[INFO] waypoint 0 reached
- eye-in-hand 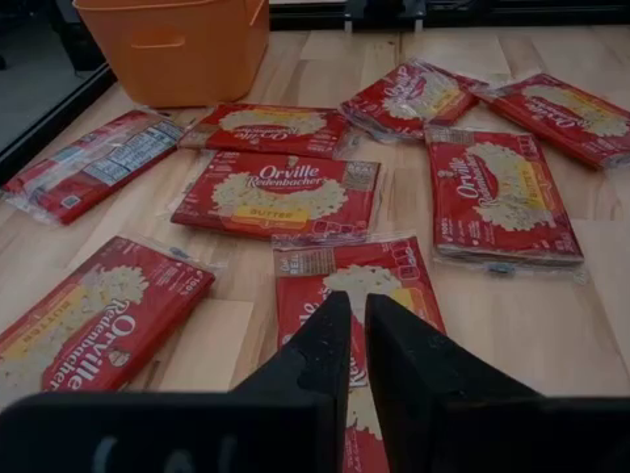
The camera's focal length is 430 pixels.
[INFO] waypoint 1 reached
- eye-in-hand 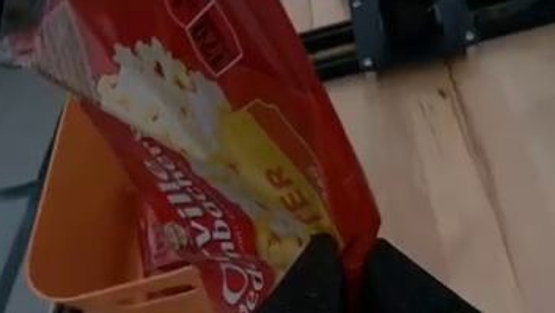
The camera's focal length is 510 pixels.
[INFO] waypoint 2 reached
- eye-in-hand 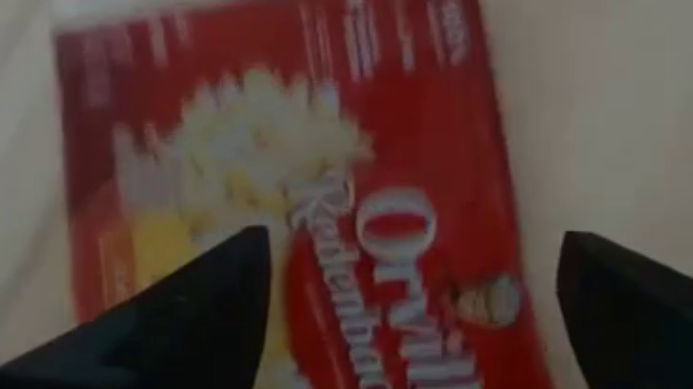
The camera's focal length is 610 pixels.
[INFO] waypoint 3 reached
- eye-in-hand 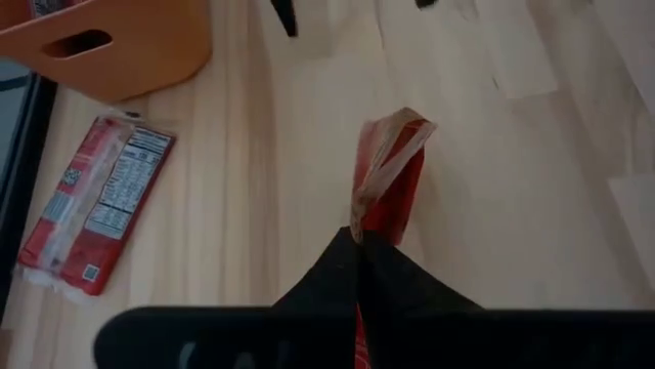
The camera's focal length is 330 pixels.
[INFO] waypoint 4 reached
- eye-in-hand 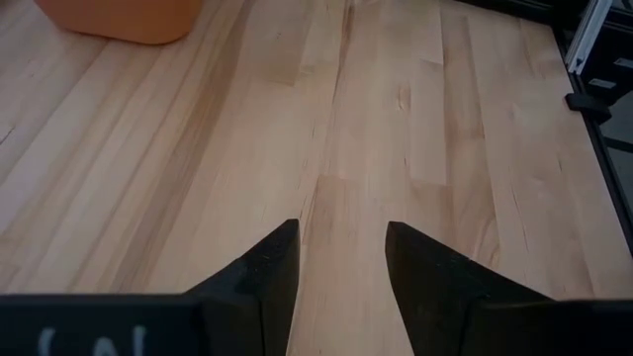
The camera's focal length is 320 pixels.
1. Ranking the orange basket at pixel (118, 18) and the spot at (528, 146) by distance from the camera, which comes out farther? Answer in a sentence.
The spot at (528, 146) is further away.
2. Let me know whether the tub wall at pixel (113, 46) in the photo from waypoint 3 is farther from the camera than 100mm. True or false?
True.
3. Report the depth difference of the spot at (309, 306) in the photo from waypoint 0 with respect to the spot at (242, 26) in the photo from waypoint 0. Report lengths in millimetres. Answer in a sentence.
I'd say -183mm.
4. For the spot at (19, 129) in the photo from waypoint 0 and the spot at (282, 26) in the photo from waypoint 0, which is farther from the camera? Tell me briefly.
Farther: the spot at (19, 129) in the photo from waypoint 0
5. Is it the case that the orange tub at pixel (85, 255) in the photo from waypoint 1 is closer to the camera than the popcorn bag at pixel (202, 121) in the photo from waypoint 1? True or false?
False.
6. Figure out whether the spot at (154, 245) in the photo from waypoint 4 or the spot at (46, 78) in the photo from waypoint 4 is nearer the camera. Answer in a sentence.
The spot at (154, 245) in the photo from waypoint 4 is nearer.
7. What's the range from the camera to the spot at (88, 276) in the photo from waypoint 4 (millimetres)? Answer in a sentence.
The camera is 237mm from the spot at (88, 276) in the photo from waypoint 4.
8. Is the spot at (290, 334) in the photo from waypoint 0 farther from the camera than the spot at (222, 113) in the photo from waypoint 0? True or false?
False.
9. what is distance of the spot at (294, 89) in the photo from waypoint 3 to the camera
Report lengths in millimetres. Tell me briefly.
Roughly 325mm from the viewpoint.
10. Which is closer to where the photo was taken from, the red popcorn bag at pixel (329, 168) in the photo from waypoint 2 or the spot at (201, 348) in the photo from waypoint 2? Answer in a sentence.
The spot at (201, 348) in the photo from waypoint 2 is in front.
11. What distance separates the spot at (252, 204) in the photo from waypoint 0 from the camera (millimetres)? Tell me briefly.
Depth: 362mm.
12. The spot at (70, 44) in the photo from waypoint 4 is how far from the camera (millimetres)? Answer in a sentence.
That's 337mm.
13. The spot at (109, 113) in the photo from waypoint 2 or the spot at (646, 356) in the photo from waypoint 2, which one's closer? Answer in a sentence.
The spot at (646, 356) in the photo from waypoint 2 is closer to the camera.
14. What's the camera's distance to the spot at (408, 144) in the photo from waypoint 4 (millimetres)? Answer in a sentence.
It's about 353mm away.
